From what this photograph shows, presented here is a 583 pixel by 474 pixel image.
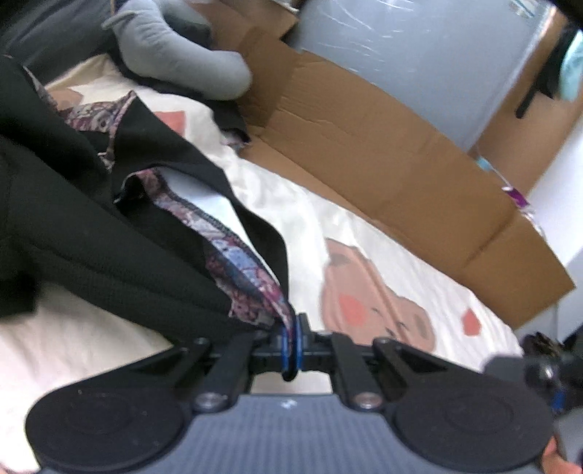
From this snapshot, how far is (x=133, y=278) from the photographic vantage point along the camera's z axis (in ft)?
0.357

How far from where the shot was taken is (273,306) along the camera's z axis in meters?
0.116

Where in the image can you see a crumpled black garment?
(109, 237)

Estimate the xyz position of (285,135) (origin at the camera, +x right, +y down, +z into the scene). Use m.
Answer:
(-0.010, -0.239, 0.516)

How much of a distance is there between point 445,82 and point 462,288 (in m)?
0.394

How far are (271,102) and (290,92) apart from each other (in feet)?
0.148

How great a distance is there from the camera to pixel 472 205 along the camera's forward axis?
1.342ft

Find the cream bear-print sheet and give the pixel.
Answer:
(375, 303)

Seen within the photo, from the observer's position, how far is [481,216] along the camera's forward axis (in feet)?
1.331

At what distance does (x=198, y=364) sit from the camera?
0.239ft

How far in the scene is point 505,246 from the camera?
393mm

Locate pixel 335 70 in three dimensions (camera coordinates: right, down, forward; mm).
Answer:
(82, -333, 406)

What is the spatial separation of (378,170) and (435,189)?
0.390ft

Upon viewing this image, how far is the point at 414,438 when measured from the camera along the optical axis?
0.123 feet

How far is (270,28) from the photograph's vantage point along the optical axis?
1.291ft

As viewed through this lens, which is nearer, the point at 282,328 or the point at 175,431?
the point at 175,431

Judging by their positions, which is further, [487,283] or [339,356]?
[487,283]

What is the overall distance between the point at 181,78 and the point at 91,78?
0.160m

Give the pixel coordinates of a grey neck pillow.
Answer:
(175, 47)

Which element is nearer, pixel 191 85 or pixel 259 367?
pixel 259 367
